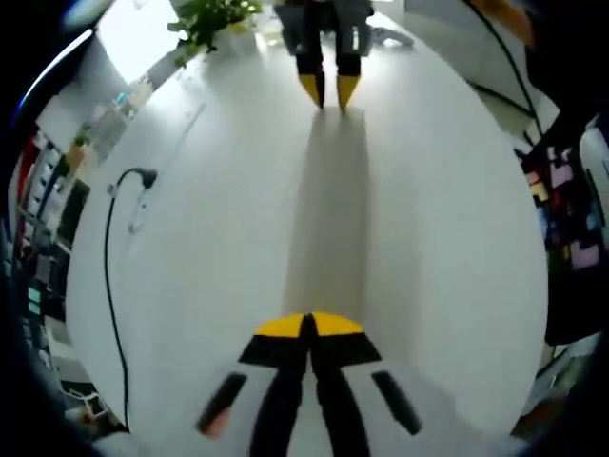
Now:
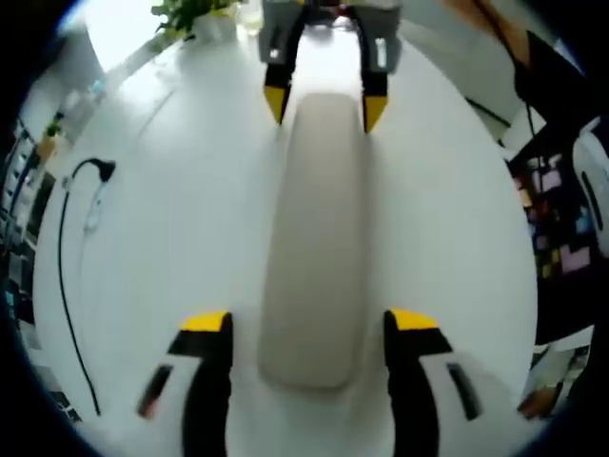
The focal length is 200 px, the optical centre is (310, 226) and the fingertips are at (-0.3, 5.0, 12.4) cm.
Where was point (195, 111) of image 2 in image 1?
[227, 123]
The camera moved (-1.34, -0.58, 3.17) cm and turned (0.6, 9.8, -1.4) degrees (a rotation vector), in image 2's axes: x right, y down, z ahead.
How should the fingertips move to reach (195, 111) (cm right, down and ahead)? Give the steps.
Same point in image 1: (227, 123)
Lens distortion: too large to triangulate
Depth ~ 20.4 cm
Right of the camera ~ -15.5 cm
Down from the camera ~ -15.4 cm
From the fingertips = (right, down, depth) - fingertips = (-15.5, -15.4, 20.4) - (-0.3, 5.0, 12.4) = (-15.2, -20.4, 8.0) cm
Between the fingers? no
